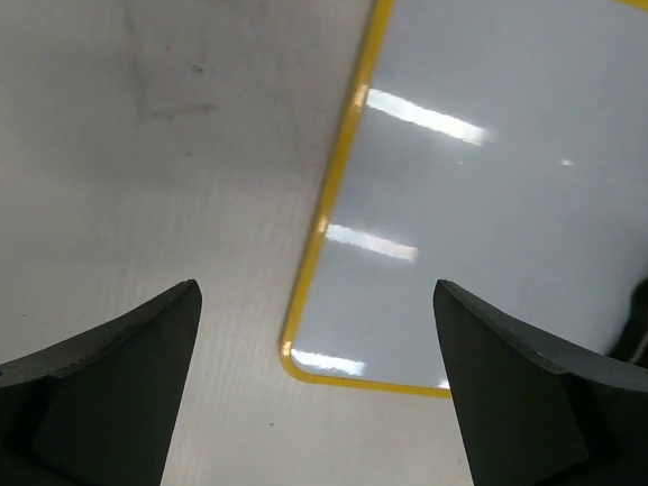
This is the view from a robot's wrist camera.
Depth to the spot at pixel (215, 300), please.

0.216 metres.

Of the two, the spot at pixel (370, 212) and the spot at pixel (233, 107), which one is farther back?

The spot at pixel (370, 212).

How far does the spot at pixel (308, 432) lie from the point of view of this shot?

0.263 metres.

How far is the spot at pixel (407, 452) away from the spot at pixel (370, 212)?

0.164 metres.

Range to the spot at pixel (412, 157)?

0.196 metres.

Work out how far the spot at pixel (407, 452) is from the camera's viewpoint.

0.277 metres.

